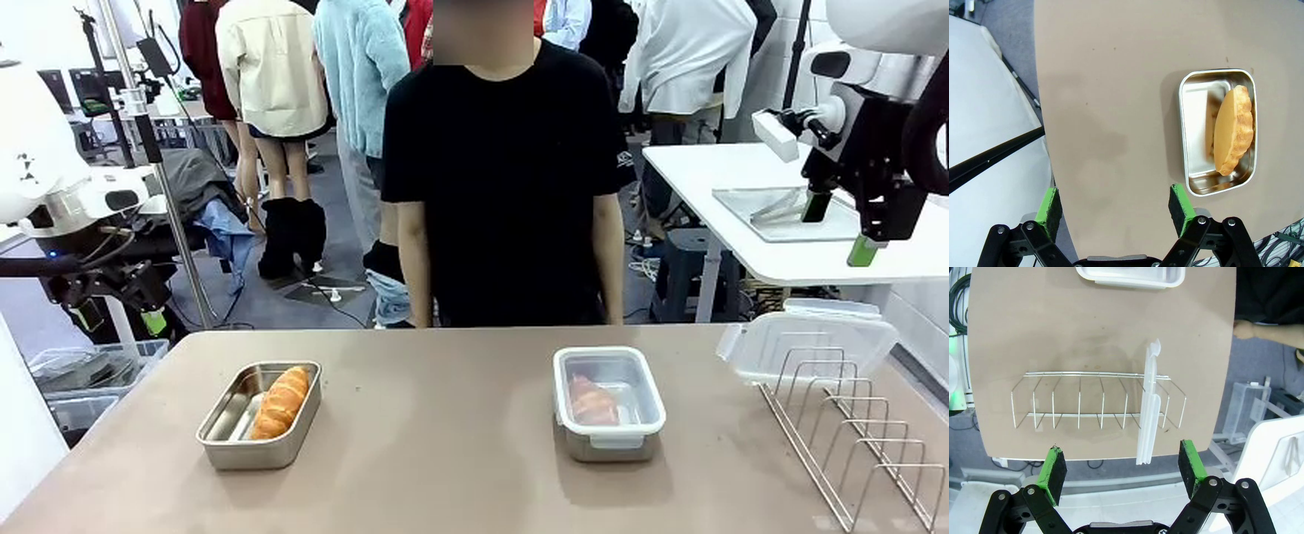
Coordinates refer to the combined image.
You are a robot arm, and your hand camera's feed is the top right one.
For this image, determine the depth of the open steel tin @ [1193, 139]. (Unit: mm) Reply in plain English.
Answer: The depth of the open steel tin @ [1193, 139] is 320 mm.
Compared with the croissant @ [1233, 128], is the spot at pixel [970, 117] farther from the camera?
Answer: yes
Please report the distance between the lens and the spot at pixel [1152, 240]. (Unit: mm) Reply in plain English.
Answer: Seen from the camera, the spot at pixel [1152, 240] lies at a depth of 368 mm.
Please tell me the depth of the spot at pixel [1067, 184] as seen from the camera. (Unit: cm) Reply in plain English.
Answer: The range from the camera to the spot at pixel [1067, 184] is 33.8 cm.
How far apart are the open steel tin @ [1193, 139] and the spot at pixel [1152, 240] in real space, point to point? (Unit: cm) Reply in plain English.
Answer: The segment joining the open steel tin @ [1193, 139] and the spot at pixel [1152, 240] has a length of 21.7 cm.
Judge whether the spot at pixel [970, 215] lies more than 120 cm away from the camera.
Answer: no
